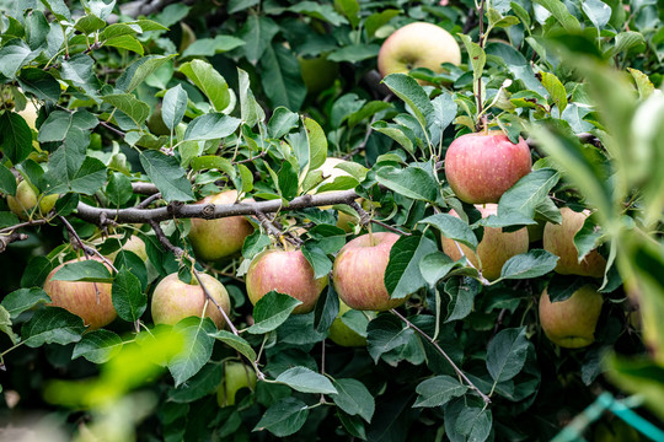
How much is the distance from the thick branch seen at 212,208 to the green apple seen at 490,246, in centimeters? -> Best guess: 26.5 cm.
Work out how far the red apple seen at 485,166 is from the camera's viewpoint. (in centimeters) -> Close to 85.9 cm.
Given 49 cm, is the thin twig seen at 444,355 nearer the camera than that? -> No
